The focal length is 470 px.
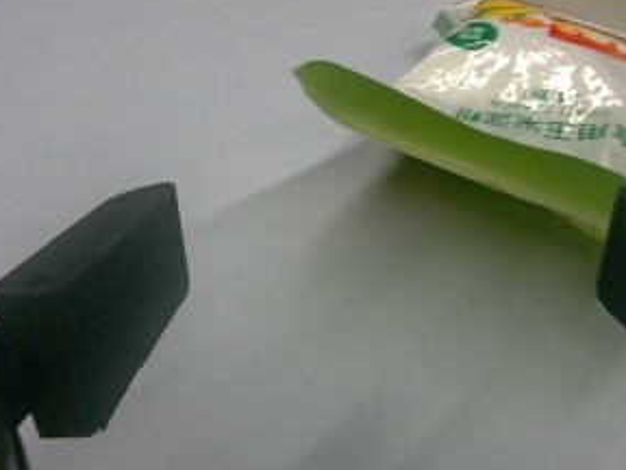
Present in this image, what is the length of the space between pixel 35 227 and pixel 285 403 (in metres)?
0.124

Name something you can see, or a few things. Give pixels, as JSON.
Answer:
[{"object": "snack bag", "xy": [540, 120]}]

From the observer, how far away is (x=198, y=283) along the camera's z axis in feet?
0.587

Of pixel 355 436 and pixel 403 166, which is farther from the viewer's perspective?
pixel 403 166

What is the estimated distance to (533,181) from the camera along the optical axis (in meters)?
0.144

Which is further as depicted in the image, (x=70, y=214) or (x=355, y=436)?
(x=70, y=214)

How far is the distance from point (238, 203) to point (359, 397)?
10.0 cm

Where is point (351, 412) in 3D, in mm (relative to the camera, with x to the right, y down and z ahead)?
(12, 55, 146)

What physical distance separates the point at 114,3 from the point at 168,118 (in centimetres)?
15.6

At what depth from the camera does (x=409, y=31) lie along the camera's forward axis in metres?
0.336

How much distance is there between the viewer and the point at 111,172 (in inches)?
8.71

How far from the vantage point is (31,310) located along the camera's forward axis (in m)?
0.063

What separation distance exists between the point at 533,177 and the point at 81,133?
20.9cm

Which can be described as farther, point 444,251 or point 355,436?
point 444,251

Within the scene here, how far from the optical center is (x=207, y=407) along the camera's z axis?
0.148m

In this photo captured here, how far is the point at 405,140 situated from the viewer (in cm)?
15.7

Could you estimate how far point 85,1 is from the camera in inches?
13.60

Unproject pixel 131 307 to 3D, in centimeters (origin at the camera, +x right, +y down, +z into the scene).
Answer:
(-2.9, 1.2, 7.8)
